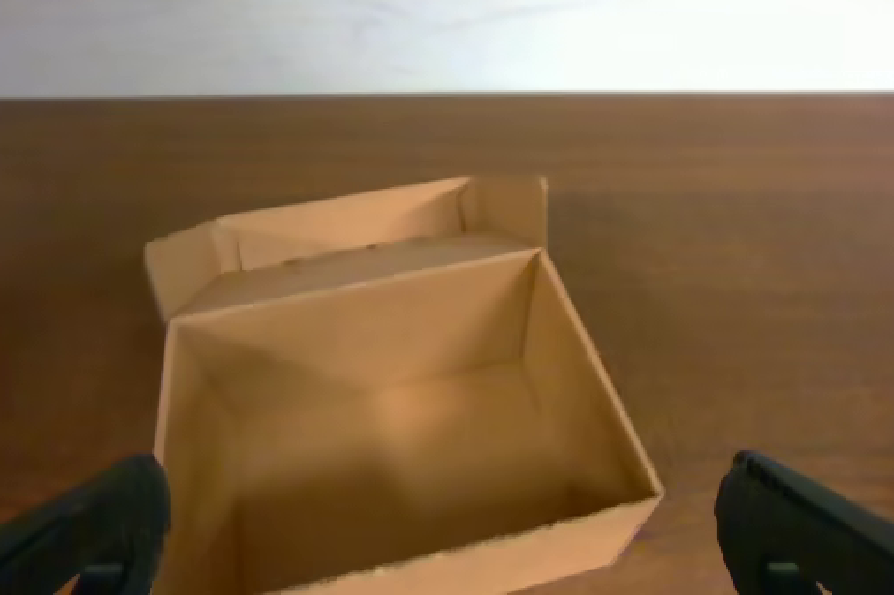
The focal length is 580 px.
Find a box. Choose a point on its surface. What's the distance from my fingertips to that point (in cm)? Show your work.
Where the fingertips would meet: at (446, 481), depth ≈ 9.5 cm
Box: at (401, 454), depth ≈ 33.2 cm
Ahead = object depth − fingertip depth = 33.2 − 9.5 = 23.7 cm
Right of the fingertips ≈ -2.8 cm
Down from the fingertips ≈ 6.8 cm
Total distance = √(ahead² + right² + down²) = √(23.7² + (-2.8)² + 6.8²) = 24.8 cm
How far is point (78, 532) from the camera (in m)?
0.073
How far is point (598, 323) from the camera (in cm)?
39.0
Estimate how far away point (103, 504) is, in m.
0.078
